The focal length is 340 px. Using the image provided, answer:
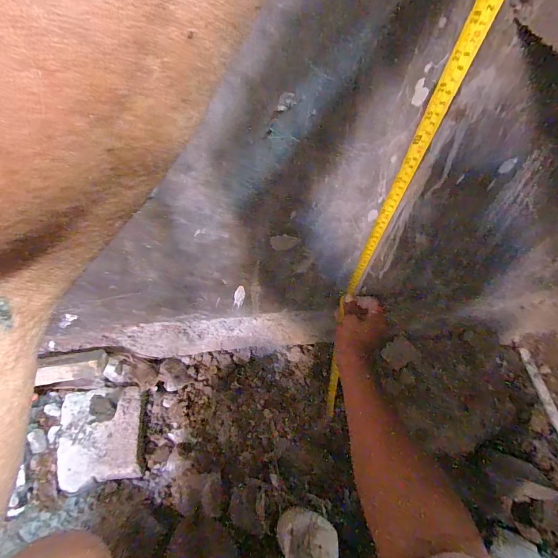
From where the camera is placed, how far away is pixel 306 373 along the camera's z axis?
81.8 centimetres

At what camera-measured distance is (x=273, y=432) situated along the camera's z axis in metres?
0.769

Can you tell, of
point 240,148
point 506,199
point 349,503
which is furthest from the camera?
point 349,503

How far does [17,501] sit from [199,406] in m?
0.356

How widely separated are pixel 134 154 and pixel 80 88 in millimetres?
25

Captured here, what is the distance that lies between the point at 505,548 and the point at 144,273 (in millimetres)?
960

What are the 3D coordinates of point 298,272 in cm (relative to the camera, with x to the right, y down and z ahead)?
(3.0, -1.0, 52.4)

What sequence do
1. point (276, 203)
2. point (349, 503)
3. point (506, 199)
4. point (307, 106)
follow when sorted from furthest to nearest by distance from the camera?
point (349, 503) → point (506, 199) → point (276, 203) → point (307, 106)

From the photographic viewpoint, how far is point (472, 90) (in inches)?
12.14

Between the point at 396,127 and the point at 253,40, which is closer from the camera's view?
the point at 253,40

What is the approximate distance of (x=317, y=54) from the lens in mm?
269

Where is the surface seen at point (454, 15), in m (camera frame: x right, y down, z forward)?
(0.129, -0.193, 0.255)

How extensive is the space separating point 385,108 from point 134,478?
76.4cm

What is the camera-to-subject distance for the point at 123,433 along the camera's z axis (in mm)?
683

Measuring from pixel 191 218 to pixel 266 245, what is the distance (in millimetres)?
108

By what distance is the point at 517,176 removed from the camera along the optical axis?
40.7 centimetres

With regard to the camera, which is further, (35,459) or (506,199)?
(35,459)

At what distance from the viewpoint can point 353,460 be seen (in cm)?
79.2

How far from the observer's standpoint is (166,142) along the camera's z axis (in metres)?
0.114

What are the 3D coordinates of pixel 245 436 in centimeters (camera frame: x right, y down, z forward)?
(-7.2, 34.6, 74.8)

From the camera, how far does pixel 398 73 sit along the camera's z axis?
0.942 feet

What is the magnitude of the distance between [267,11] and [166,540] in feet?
2.694

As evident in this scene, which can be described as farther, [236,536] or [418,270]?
[236,536]
